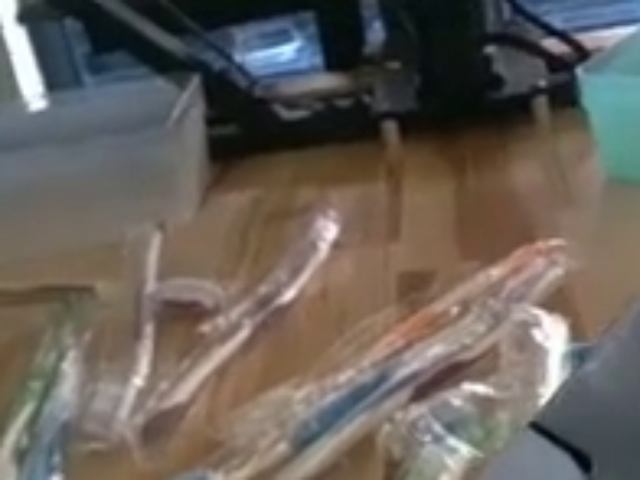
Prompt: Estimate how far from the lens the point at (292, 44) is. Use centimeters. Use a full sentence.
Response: The depth of the point at (292, 44) is 117.8 centimeters.

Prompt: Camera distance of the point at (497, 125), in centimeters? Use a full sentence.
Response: The point at (497, 125) lies at roughly 72.3 centimeters from the camera.

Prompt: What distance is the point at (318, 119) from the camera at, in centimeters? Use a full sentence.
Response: Measured from the camera, the point at (318, 119) is 75.6 centimeters away.

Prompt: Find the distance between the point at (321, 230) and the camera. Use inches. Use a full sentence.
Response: Seen from the camera, the point at (321, 230) lies at a depth of 23.3 inches.

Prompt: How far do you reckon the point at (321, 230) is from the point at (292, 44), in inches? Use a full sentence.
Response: The direct distance between the point at (321, 230) and the point at (292, 44) works out to 24.5 inches.

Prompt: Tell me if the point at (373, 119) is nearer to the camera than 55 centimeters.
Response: Nope.

